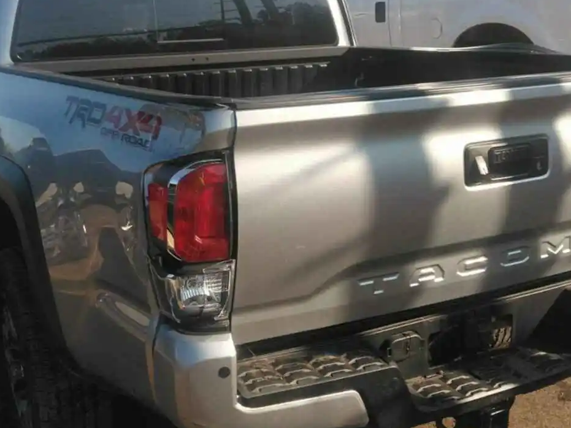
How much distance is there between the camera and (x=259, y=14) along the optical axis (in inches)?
176

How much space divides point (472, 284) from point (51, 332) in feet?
4.64

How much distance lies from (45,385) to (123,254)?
87 centimetres

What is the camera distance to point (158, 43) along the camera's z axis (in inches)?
167

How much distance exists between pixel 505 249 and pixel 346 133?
76 cm

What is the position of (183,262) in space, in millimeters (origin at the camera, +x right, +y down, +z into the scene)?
(-265, 125, 2401)

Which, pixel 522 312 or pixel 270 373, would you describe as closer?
pixel 270 373

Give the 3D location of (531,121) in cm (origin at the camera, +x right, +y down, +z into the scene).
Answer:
(76, -29, 288)

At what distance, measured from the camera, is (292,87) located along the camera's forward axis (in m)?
4.44

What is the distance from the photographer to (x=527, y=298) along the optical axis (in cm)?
309

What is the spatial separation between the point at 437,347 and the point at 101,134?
1.24m

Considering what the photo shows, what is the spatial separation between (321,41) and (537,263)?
2.02 meters

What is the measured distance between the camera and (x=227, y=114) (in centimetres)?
232

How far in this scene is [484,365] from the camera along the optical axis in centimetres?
303

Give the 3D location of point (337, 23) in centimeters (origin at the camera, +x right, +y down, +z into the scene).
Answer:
(26, -97, 471)

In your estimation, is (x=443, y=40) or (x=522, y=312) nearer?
(x=522, y=312)

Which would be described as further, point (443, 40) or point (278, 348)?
point (443, 40)

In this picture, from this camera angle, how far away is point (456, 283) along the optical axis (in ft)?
9.43

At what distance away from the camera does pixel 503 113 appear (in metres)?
2.81

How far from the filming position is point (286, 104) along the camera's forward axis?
7.93ft

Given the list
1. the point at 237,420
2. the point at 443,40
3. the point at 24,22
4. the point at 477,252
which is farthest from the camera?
the point at 443,40

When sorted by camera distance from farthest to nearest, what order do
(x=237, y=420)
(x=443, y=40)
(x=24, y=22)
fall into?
(x=443, y=40) → (x=24, y=22) → (x=237, y=420)

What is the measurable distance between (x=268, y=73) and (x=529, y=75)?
62.1 inches
